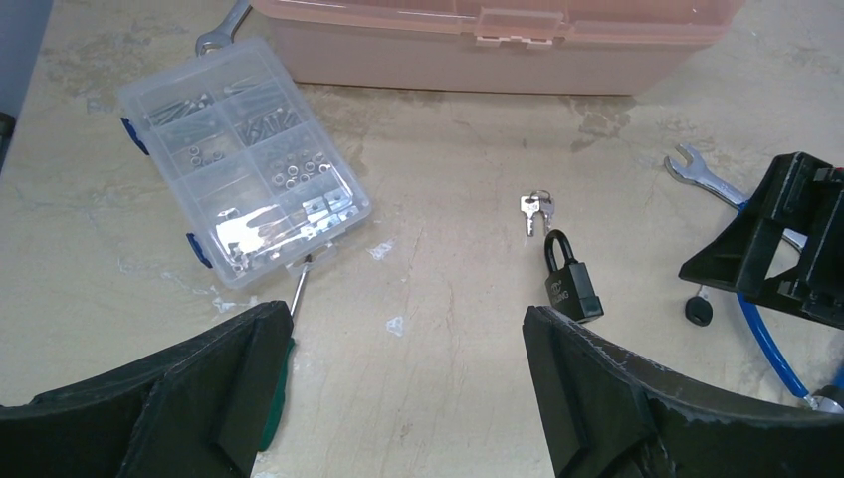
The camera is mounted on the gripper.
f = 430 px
Q1. is the robot hand on the right or left of the black padlock in this shot?
A1. left

Q2. Is rightward gripper motion going to take it away from the key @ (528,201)? (yes/no)
A2. no

Q3. For moving the black padlock to the key, state the direction in the image: up or down.
A3. up

